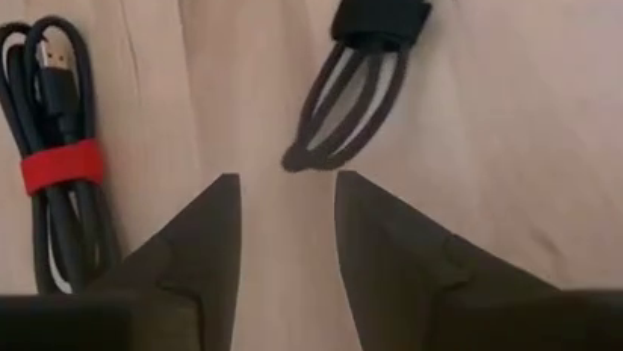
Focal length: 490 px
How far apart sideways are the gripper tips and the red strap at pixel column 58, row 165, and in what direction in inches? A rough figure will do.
My estimate is 3 inches left.

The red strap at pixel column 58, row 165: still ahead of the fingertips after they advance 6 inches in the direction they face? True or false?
false

